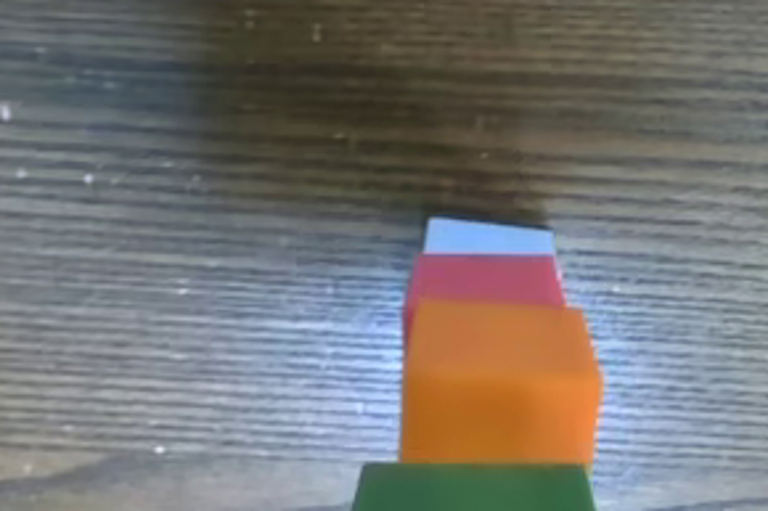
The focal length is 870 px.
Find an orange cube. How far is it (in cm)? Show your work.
Position in the image: (504, 374)
Edge pixels: (403, 380), (599, 388)
Apparent size = √((599 - 403)² + (388 - 380)²) = 196 px
True size ≈ 2.6 cm
Distance from the camera = focal length · true size / apparent size = 870 · 2.6 / 196 = 11.5 cm
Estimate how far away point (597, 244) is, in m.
0.185
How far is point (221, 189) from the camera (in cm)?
18.0
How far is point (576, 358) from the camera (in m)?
0.119
